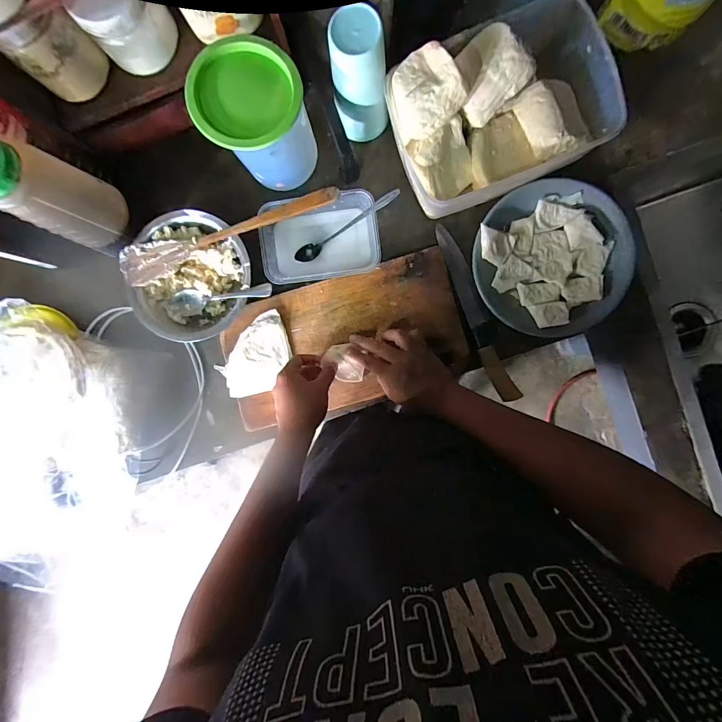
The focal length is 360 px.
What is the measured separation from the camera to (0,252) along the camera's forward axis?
477 millimetres

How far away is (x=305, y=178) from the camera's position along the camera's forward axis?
1.788 feet

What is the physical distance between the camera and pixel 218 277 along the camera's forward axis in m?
0.543

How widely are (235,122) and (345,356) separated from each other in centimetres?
31.5

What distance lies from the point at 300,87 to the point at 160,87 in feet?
0.667

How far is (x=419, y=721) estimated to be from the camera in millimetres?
146

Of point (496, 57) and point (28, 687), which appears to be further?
point (28, 687)

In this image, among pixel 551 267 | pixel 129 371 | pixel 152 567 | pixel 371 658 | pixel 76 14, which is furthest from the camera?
pixel 152 567

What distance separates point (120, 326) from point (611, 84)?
2.537ft

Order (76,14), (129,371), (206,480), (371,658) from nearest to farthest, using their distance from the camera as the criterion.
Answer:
(371,658) < (76,14) < (129,371) < (206,480)

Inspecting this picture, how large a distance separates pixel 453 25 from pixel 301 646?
788 millimetres

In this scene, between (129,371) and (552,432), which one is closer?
(552,432)

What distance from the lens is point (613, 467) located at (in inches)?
14.35

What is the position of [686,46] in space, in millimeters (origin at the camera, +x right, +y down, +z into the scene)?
(445, -429, 488)

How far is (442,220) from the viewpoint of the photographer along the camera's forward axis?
52.0 cm

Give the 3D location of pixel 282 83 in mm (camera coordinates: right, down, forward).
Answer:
(-88, -310, 399)

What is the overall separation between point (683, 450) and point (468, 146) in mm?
553

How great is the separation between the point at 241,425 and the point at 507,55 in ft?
1.972

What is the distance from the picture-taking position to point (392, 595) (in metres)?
0.206

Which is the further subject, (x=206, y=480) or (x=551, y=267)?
(x=206, y=480)

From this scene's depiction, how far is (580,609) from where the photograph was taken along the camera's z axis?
173 mm

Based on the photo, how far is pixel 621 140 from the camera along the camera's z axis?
0.528 metres

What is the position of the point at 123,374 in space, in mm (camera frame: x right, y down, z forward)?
(-373, 22, 560)
